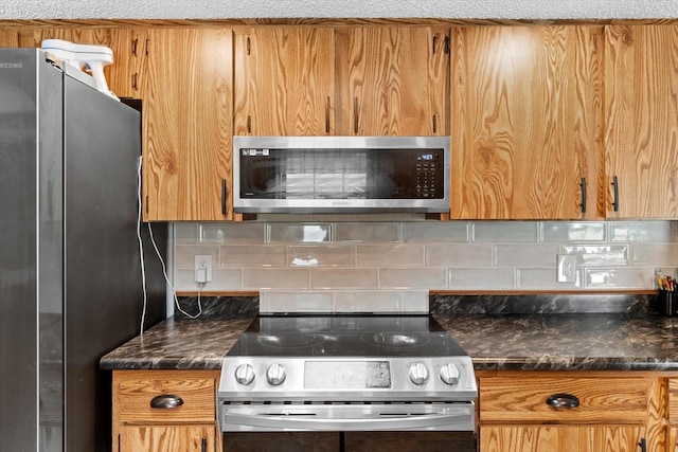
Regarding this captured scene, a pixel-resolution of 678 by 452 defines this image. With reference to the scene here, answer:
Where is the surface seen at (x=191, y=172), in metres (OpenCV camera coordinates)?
(-0.60, -0.22, 1.91)

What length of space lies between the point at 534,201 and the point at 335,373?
1041 millimetres

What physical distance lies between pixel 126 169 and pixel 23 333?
0.72m

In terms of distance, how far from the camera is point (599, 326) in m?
1.98

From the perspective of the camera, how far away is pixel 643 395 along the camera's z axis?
1540 mm

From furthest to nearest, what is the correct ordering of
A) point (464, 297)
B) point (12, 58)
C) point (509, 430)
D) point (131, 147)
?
point (464, 297) → point (131, 147) → point (509, 430) → point (12, 58)

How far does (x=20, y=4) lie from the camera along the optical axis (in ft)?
5.98

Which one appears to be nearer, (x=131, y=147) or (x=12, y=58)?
(x=12, y=58)

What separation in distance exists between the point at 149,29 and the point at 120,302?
109 cm

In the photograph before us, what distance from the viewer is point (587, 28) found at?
1906 mm

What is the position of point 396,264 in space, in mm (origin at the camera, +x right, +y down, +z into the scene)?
(272, 180, 2240)

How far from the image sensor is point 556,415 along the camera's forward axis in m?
1.55

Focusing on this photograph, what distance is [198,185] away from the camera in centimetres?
191

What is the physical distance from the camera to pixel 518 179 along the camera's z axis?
190 centimetres

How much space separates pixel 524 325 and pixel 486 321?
159 millimetres

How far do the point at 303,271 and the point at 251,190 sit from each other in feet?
1.77

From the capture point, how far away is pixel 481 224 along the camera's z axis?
2.24 m

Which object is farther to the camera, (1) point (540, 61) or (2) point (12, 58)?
(1) point (540, 61)

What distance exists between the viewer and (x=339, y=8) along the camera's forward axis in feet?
6.08

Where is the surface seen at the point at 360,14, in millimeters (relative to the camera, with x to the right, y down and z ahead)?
(87, -852, 1908)

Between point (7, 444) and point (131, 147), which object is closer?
point (7, 444)

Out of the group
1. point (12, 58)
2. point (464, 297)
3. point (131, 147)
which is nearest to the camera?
point (12, 58)

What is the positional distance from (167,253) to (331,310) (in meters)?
0.81
